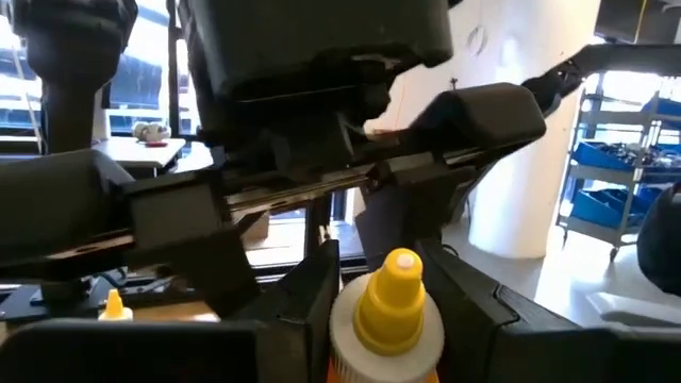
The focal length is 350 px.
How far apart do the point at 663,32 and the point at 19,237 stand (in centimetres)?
606.6

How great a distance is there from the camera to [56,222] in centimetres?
8.3

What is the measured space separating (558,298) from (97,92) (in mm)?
2875

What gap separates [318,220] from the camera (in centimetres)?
57.9

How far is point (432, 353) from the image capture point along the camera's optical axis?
7.4 cm

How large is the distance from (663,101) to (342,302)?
4.991 m

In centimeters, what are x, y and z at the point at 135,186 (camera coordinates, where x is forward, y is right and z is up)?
(9.7, -5.9, 0.2)

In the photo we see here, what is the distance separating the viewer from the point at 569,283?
2694 mm

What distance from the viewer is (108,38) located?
13.08 inches

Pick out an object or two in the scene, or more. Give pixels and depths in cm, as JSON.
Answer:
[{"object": "yellow-capped squeeze bottle", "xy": [388, 309], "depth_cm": 6.8}]

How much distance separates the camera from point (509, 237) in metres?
3.035

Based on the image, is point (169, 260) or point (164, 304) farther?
point (164, 304)

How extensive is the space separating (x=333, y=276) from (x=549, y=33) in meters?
3.217

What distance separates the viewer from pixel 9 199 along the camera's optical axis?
0.267 feet

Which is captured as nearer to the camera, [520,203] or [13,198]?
[13,198]

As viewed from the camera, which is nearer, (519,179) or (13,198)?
(13,198)

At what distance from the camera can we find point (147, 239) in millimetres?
91

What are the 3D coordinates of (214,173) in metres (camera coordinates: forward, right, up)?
(0.109, -0.041, 0.007)
